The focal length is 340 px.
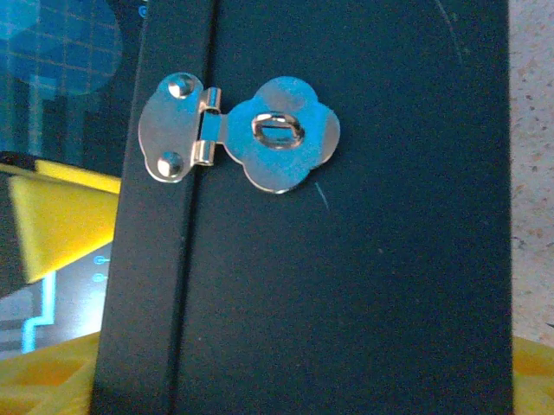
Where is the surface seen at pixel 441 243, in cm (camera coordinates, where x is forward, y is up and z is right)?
(5.9, -0.6, 2.9)

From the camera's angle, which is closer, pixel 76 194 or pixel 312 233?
pixel 312 233

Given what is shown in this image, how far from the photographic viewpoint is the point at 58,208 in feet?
0.372

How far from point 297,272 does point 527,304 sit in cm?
11.1

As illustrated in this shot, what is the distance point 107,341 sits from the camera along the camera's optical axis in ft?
0.208

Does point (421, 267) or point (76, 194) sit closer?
point (421, 267)

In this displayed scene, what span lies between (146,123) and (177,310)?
39 mm

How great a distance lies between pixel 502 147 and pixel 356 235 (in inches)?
1.20

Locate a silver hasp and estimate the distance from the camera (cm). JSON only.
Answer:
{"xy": [252, 133], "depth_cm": 6.5}

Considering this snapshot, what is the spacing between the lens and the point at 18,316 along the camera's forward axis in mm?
600

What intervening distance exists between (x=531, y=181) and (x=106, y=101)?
0.619 metres

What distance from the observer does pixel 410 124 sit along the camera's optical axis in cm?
6.4

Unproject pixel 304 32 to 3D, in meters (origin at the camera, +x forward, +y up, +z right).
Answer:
(0.071, 0.037, 0.005)

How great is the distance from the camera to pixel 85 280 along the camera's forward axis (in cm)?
63.8

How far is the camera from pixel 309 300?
0.062m

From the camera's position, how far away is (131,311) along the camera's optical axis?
0.210ft

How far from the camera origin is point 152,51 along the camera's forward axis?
75 millimetres
